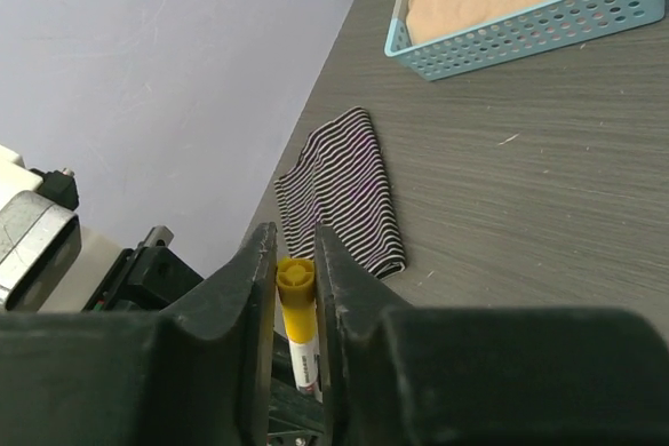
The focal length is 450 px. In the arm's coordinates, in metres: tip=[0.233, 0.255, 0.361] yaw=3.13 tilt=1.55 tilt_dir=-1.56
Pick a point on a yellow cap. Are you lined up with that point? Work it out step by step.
Yellow cap: at (296, 273)
Going straight down, the gripper lands at: (619, 396)
Gap right in the image: about 0.012 m (measured in the arm's xy plane; from this camera angle, the point appears left of the landing spot)
Gap up in the image: about -0.024 m (measured in the arm's xy plane; from this camera angle, the point appears above the landing spot)
Image right, in the arm's axes = (cos(yaw), sin(yaw)) = (cos(3.13), sin(3.13)) = (-1.000, 0.012)
Image up, in the arm's axes = (-sin(yaw), cos(yaw)) = (-0.012, -1.000)
Move = gap right * image right + gap up * image up = 0.012 * (-1.000, 0.012) + (-0.024) * (-0.012, -1.000) = (-0.012, 0.024) m
Target = tip + move = (0.233, 0.255) + (-0.012, 0.024) = (0.221, 0.279) m
Distance to move = sqrt((-0.012)^2 + 0.024^2) = 0.027 m
Lined up (within 0.02 m)? 0.027 >= 0.02, so no
